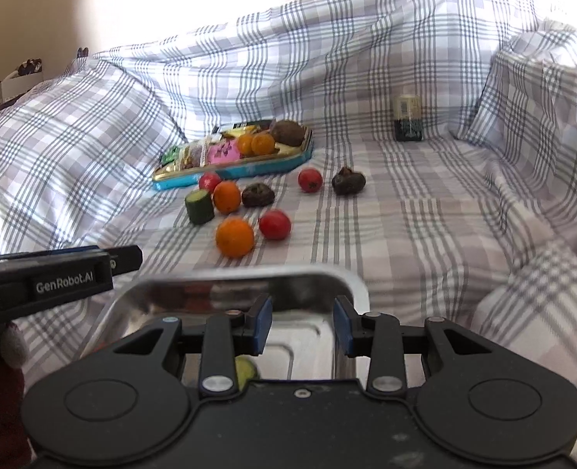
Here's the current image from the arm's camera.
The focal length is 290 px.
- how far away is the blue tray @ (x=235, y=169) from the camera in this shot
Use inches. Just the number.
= 18
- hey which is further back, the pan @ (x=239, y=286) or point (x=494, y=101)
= point (x=494, y=101)
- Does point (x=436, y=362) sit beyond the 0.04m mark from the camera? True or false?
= True.
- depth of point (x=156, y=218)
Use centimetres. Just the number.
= 39
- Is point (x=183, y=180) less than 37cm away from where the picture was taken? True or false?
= False.
